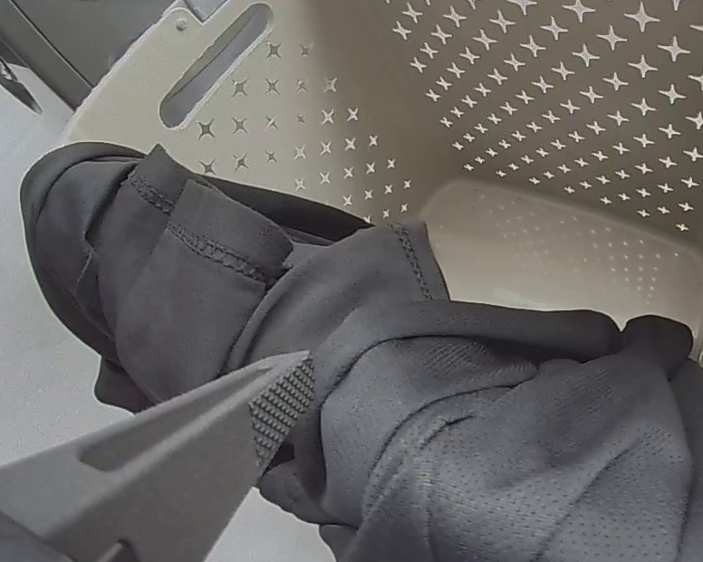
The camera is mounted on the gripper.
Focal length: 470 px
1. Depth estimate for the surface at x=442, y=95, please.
roughly 39.2 cm
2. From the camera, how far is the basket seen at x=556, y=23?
roughly 23.8 cm
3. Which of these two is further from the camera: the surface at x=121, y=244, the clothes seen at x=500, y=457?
the surface at x=121, y=244
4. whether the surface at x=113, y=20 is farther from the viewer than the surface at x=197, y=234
yes
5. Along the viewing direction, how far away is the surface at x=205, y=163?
roughly 34.4 cm
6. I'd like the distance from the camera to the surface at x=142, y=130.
roughly 30.5 cm
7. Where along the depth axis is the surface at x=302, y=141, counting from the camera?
roughly 39.4 cm
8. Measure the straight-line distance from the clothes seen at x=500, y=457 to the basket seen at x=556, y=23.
roughly 25.4 cm
